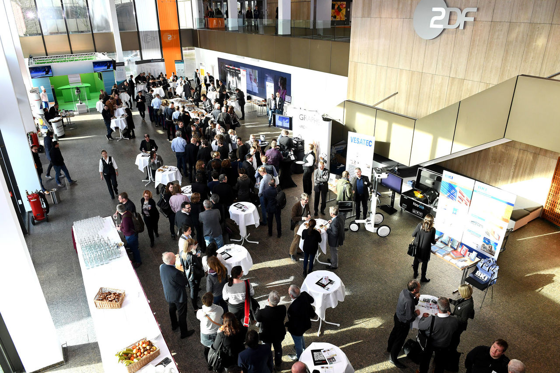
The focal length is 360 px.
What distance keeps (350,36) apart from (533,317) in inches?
364

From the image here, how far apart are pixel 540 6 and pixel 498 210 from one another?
404 cm

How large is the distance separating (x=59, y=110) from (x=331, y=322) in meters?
18.8

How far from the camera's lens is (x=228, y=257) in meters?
6.44

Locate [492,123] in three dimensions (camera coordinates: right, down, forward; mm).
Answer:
(4420, -1316, 7594)

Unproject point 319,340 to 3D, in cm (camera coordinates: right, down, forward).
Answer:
(61, 241, 569)

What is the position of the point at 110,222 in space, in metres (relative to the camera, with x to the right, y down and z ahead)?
(-3.42, 0.72, 7.34)

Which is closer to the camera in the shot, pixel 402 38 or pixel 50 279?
pixel 50 279

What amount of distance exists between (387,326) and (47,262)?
686cm

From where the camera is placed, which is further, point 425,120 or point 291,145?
point 291,145

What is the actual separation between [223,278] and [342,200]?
12.9 feet

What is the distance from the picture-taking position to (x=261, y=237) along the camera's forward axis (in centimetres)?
845

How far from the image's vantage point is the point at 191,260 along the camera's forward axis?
564 centimetres

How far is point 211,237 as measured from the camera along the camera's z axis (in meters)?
6.96

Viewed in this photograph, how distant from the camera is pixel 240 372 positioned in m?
4.42

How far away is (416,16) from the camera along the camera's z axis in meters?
9.38

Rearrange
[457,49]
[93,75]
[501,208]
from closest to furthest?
[501,208] → [457,49] → [93,75]

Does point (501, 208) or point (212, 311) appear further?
point (501, 208)

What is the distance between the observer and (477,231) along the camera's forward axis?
23.5 ft

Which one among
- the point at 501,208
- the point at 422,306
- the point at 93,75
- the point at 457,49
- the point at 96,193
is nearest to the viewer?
the point at 422,306

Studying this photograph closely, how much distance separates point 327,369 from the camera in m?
4.30

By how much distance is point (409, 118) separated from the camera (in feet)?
32.2

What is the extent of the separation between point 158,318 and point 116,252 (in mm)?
1340
